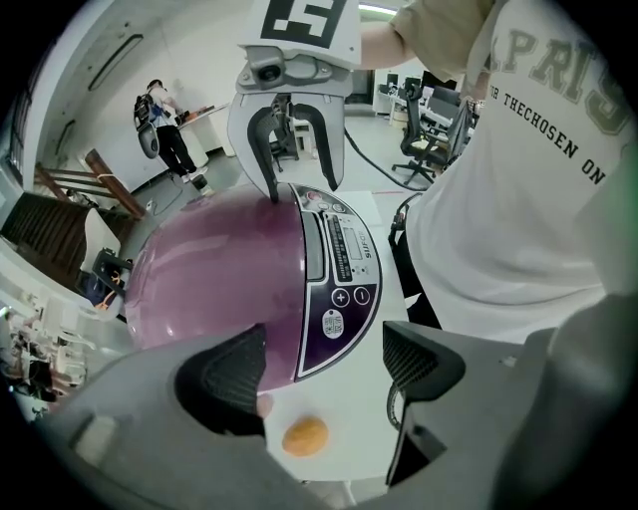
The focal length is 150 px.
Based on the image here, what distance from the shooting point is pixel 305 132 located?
5.845 ft

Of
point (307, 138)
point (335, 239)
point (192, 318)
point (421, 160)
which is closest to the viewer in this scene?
point (192, 318)

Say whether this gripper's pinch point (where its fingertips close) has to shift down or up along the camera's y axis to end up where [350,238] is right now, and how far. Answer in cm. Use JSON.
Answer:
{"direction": "up", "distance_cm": 6.5}

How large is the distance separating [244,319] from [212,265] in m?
0.049

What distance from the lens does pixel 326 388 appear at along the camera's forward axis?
0.773 ft

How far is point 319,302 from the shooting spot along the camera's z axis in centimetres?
11.5

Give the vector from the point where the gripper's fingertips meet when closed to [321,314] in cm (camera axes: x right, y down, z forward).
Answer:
(-0.8, -0.3, 0.2)

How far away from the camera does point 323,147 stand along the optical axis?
136 millimetres

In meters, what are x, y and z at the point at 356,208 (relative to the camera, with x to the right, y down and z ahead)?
(0.112, -0.133, 0.467)

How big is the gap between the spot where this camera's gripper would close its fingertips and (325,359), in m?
0.032

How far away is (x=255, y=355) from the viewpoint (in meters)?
0.068

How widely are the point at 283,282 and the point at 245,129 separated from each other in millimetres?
141

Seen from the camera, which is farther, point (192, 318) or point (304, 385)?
point (304, 385)

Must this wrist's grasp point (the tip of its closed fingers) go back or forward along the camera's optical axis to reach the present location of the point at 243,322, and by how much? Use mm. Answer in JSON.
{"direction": "back", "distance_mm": 19}

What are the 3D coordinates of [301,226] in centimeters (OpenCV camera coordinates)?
(-2.0, -2.4, 15.0)

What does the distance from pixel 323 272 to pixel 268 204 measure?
0.098 meters

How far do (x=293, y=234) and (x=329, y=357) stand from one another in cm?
11.1

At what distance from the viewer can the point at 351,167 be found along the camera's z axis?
1.871m

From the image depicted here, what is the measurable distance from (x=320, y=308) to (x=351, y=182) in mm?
1848

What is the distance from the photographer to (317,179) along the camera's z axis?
5.884 feet

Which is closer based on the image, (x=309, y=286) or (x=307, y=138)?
(x=309, y=286)

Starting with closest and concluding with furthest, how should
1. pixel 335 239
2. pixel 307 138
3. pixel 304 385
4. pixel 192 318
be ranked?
1. pixel 192 318
2. pixel 335 239
3. pixel 304 385
4. pixel 307 138

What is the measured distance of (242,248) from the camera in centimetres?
12.3

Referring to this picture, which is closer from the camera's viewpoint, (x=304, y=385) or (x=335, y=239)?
(x=335, y=239)

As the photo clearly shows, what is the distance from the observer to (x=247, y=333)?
6.7 cm

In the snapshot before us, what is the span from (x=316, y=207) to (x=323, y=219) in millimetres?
21

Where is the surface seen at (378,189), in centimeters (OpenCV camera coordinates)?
(66.3, -70.4, 162.6)
